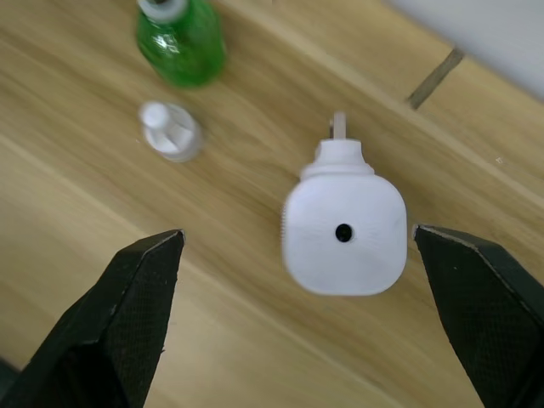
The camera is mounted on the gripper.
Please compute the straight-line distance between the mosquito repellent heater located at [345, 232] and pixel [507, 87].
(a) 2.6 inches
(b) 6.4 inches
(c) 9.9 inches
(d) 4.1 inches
(b)
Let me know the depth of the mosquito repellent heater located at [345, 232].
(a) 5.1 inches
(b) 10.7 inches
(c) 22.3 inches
(a)
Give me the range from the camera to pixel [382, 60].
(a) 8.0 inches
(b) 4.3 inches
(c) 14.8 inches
(a)
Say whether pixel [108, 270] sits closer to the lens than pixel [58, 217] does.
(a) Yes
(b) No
(a)
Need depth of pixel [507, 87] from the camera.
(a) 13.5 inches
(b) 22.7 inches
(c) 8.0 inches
(c)
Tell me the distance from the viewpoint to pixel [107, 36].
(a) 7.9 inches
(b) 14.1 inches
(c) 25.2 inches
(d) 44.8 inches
(a)
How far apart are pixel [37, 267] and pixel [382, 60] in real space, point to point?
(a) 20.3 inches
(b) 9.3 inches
(b)
